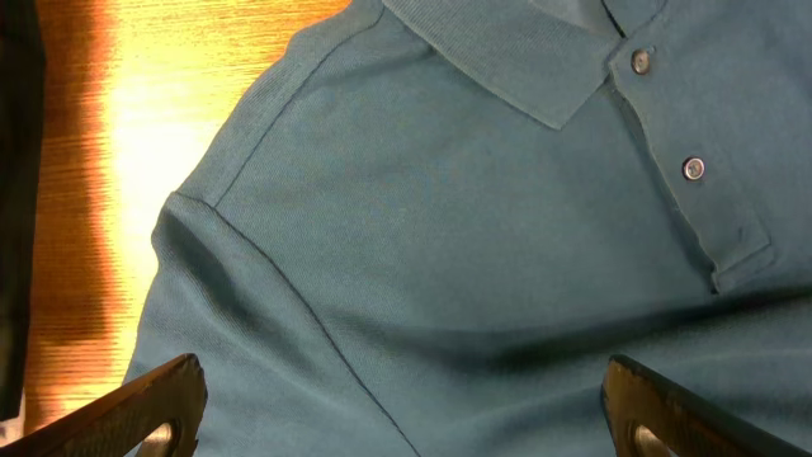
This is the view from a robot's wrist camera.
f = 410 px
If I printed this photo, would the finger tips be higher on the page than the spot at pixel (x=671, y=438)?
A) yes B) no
A
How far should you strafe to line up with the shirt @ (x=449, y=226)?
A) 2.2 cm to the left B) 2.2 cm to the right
B
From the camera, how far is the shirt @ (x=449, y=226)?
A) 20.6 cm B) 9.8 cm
A
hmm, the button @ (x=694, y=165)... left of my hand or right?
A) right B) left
A
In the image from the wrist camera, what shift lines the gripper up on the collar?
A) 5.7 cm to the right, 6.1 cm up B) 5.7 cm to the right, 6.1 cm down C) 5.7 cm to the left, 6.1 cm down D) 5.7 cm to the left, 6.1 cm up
A
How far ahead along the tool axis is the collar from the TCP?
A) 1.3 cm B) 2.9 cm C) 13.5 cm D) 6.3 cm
C
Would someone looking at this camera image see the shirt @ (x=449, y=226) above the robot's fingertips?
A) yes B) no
A
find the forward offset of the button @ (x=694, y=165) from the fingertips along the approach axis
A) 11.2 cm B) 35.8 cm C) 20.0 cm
A
